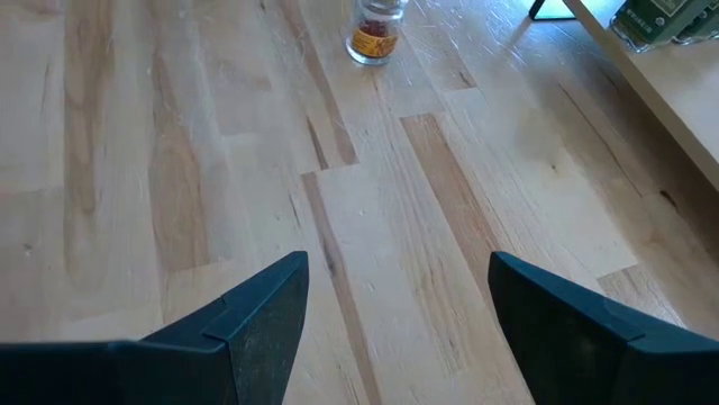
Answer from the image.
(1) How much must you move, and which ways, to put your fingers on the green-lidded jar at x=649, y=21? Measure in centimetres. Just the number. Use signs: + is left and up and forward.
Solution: -22.4, +9.4, +24.1
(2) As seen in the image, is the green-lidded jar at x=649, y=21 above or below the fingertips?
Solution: above
